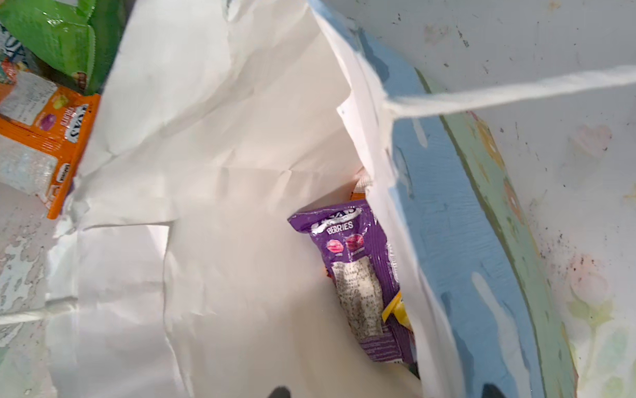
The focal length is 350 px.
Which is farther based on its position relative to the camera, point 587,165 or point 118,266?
point 587,165

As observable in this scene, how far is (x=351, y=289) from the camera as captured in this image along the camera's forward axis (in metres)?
0.289

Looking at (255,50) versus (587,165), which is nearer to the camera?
(255,50)

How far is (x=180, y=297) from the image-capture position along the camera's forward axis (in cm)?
22.7

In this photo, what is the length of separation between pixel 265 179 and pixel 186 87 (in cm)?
11.7

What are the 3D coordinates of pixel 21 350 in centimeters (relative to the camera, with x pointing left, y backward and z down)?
(31.1, -43.2, 15.1)

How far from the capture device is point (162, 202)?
0.732 feet

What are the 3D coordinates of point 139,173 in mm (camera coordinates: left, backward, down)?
(91, -202, -13)

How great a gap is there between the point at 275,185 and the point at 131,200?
9.9 cm

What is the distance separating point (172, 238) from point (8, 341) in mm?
339

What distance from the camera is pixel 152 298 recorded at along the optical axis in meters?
0.216

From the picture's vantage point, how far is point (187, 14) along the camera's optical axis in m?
0.139

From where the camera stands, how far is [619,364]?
0.902 ft

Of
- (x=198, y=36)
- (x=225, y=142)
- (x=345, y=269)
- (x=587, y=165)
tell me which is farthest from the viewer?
(x=587, y=165)

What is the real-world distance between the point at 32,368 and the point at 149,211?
1.073ft

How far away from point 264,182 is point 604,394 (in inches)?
13.34

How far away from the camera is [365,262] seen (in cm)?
28.5

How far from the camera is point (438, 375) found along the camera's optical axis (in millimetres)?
82

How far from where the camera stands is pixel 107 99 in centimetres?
16.6

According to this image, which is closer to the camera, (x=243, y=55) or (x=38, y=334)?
(x=243, y=55)

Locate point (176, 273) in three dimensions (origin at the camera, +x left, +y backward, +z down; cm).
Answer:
(8.3, -22.9, 4.2)

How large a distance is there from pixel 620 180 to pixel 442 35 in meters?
0.237

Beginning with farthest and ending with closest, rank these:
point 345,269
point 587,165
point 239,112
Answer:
point 587,165
point 345,269
point 239,112
